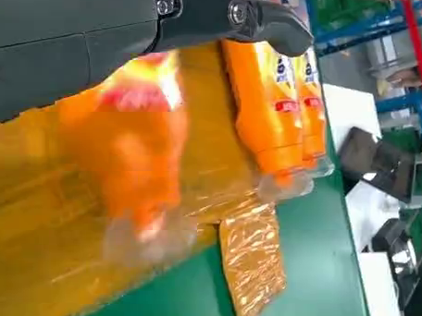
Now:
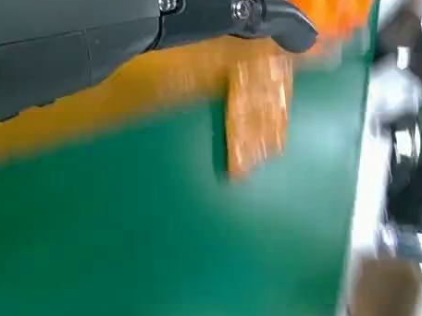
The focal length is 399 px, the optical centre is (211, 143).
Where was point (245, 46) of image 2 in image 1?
[226, 193]
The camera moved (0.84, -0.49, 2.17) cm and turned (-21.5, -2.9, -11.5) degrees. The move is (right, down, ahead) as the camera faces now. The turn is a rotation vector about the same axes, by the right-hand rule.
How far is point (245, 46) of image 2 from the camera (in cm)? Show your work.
In image 1: (226, 193)
Lens distortion: small
Corrected for the turn = (226, 193) rotated by (21.5, 2.9, 11.5) degrees = (252, 46)
Parallax in x = 252 - 245 = 7 px, too small to triangulate
Depth ~ 37.3 cm
